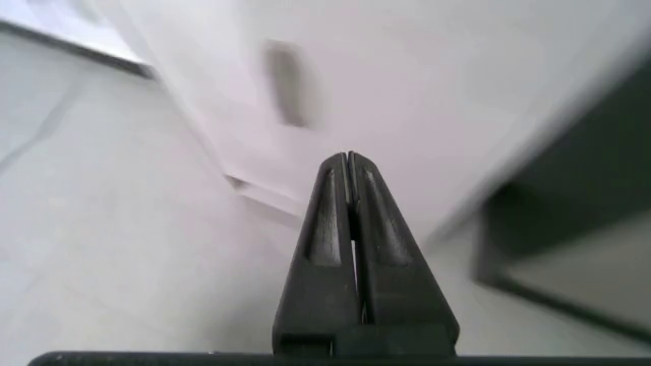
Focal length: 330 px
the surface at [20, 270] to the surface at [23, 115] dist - 62.0 cm
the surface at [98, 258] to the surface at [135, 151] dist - 36.4 cm
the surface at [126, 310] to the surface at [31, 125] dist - 83.5 cm
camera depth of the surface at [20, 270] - 98.5 cm
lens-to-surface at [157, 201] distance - 104.7 cm
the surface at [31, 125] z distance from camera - 122.3 cm
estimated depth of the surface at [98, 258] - 98.5 cm
